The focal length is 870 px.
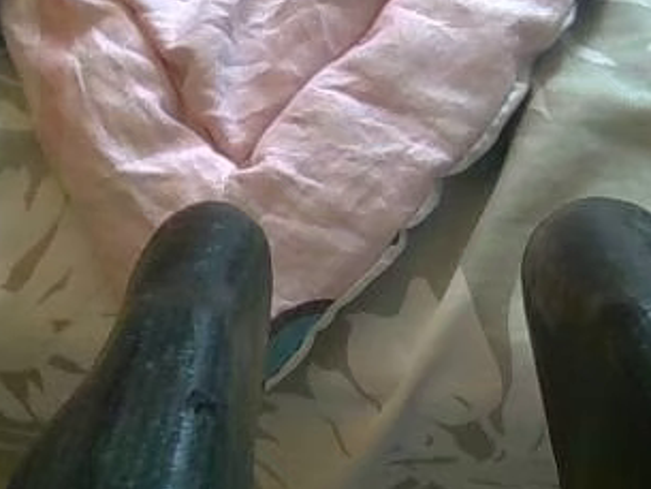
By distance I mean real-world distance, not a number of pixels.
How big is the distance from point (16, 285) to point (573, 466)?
206 millimetres

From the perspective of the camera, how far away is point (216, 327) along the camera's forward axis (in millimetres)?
75

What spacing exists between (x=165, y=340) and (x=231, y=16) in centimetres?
19.8

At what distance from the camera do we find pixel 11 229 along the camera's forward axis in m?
0.258

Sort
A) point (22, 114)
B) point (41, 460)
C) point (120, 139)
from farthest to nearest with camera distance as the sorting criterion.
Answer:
point (22, 114), point (120, 139), point (41, 460)

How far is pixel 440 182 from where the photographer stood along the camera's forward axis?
24.6 centimetres

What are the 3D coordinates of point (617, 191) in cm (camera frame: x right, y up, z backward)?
(8.6, 1.6, -25.3)

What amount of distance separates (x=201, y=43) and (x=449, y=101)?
7.3 cm

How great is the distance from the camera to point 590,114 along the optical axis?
0.262m

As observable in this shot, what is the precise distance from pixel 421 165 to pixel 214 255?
0.156m

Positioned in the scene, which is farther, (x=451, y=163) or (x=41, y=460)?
(x=451, y=163)

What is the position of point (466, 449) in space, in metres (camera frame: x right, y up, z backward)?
(0.042, -0.061, -0.260)

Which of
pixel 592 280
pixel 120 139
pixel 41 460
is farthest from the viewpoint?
pixel 120 139

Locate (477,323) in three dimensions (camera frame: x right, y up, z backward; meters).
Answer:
(0.043, -0.022, -0.245)

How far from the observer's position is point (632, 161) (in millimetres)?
257

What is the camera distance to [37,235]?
0.257 metres

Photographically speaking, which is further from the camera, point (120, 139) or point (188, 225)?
point (120, 139)

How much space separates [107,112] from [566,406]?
0.181 meters

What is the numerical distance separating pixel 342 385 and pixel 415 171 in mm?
65

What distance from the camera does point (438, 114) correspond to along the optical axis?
246 mm

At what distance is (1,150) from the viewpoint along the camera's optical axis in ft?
0.855

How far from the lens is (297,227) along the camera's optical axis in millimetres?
230

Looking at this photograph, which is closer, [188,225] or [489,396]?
[188,225]
